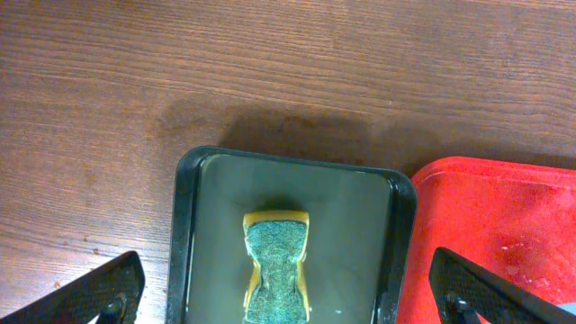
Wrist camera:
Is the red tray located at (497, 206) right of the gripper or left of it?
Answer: Should be right.
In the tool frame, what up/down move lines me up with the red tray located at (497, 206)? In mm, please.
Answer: Go 79 millimetres down.
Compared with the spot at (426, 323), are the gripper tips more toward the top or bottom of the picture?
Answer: The gripper tips are nearer the top of the picture than the spot at (426, 323).
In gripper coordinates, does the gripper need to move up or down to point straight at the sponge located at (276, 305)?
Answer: You'd move down.
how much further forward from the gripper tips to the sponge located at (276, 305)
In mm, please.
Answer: 96 millimetres from the fingertips.
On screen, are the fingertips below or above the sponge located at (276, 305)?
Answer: In the picture, the fingertips are above the sponge located at (276, 305).
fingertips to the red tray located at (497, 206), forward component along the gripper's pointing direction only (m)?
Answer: Approx. 0.148 metres.
